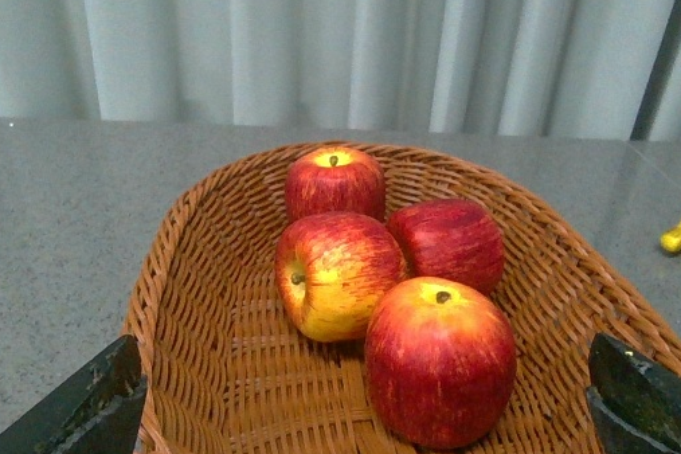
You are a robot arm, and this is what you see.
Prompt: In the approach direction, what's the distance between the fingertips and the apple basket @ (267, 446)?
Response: 8 centimetres

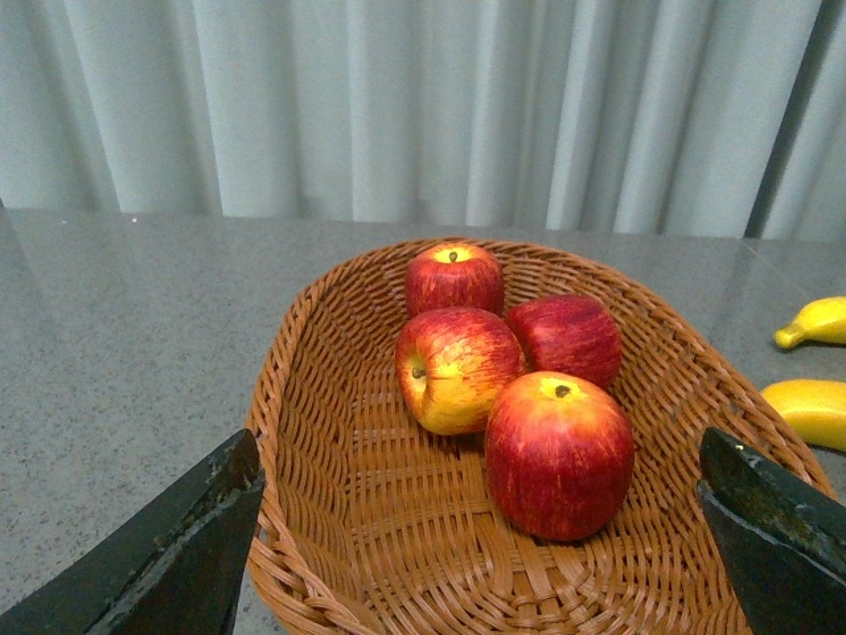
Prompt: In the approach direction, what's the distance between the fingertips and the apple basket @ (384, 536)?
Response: 8 centimetres

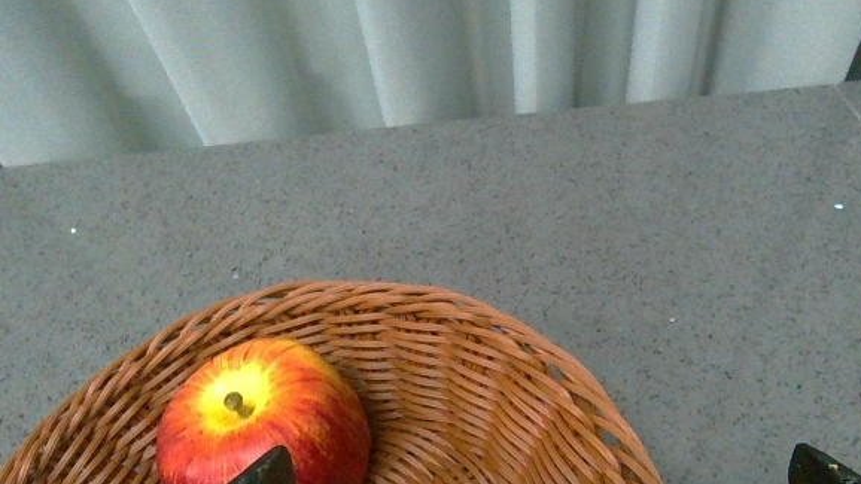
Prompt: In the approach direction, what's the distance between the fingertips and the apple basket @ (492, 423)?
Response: 11 centimetres

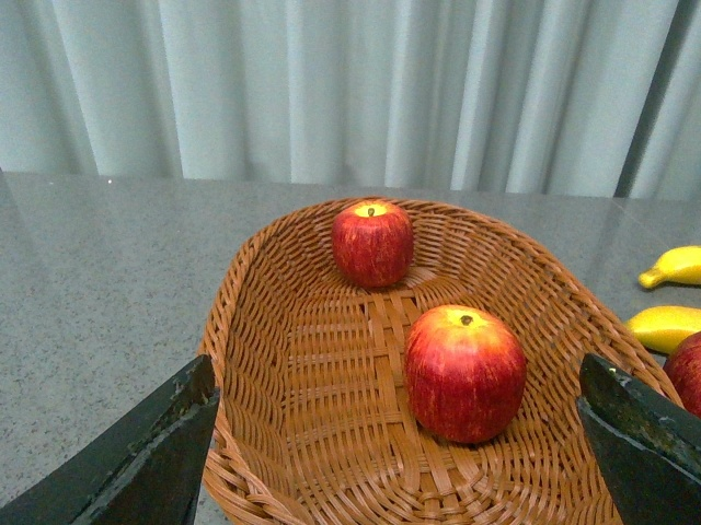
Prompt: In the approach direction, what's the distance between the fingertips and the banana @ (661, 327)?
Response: 19 centimetres

